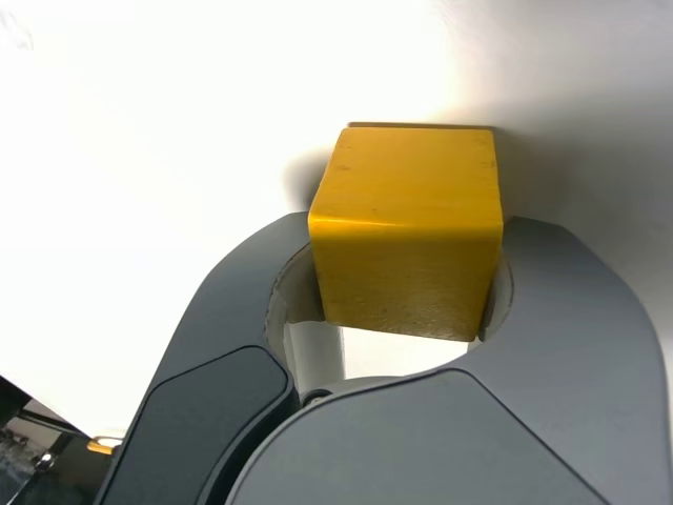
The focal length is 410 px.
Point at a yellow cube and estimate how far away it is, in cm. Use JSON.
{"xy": [405, 216], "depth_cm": 8.6}
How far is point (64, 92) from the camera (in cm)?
13.6
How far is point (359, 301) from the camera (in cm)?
10.2
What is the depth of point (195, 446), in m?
0.062
